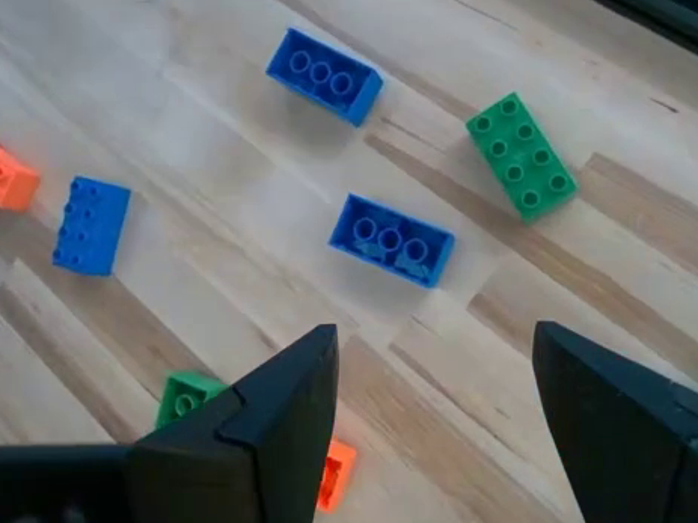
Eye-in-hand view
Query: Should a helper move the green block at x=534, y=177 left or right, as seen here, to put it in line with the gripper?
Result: left
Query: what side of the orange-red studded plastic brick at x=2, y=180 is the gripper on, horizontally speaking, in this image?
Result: right
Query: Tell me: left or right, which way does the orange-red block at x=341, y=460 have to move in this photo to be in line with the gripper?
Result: right
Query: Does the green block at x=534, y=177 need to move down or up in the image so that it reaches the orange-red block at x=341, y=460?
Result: down
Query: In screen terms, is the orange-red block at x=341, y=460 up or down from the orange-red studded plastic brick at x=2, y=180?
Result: down
